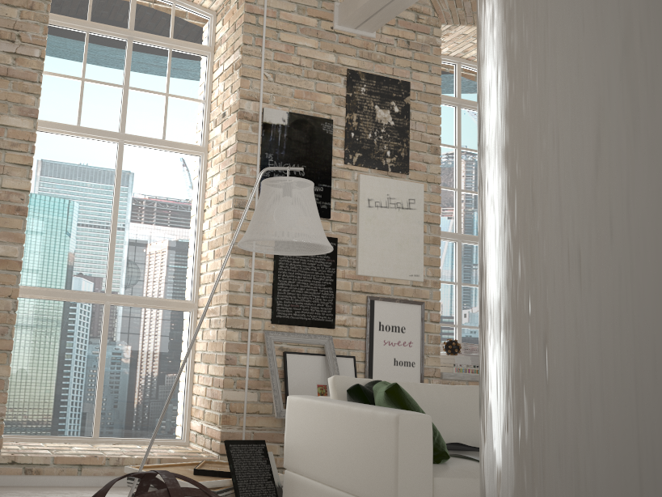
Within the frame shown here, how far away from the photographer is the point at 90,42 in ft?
17.9

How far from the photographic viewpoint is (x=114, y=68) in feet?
18.2

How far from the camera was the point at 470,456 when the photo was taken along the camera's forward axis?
3.56 metres

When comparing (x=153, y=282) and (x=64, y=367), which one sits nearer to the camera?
(x=64, y=367)

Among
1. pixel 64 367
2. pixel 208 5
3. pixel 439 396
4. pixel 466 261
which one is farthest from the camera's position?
pixel 466 261

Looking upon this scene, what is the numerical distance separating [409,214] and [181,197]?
5.93ft

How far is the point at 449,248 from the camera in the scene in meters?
6.91

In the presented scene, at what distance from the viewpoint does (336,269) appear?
548 cm

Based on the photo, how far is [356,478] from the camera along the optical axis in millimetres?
3349

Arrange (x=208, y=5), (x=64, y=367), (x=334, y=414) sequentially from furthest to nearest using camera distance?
(x=208, y=5) → (x=64, y=367) → (x=334, y=414)

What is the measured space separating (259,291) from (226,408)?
84 cm

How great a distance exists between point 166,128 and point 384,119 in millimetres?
1749

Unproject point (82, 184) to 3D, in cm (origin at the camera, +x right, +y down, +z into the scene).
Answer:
(-189, -49, 530)

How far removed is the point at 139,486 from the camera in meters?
2.02

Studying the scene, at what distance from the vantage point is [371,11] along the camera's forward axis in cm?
555

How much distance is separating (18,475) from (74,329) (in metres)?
1.22

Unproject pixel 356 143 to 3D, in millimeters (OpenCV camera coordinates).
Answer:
(193, -816, 5712)

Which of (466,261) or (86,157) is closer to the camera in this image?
(86,157)

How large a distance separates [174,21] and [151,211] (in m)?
1.64

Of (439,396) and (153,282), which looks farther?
(153,282)

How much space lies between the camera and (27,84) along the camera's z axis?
14.9 ft

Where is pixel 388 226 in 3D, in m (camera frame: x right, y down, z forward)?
(0.44, -0.17, 5.74)

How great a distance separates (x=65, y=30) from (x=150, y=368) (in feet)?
8.98
